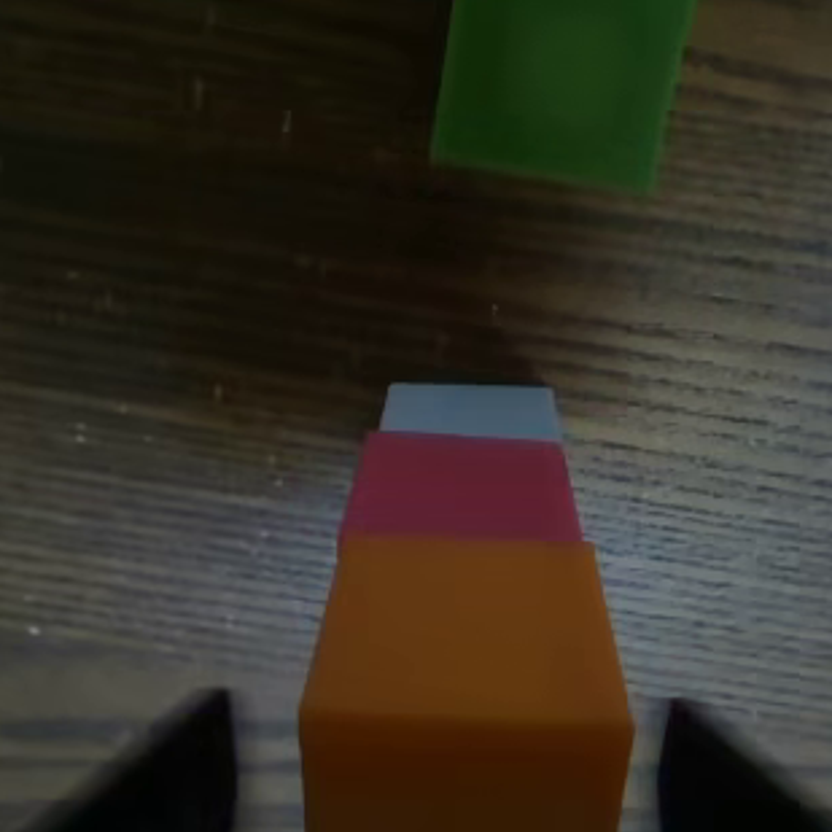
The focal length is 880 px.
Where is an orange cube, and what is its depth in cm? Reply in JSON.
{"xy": [467, 644], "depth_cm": 7.8}
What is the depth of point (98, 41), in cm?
12.0
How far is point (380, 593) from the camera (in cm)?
8.4
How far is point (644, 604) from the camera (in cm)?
15.1
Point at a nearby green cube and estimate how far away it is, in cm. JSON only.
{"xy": [566, 60], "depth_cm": 9.4}
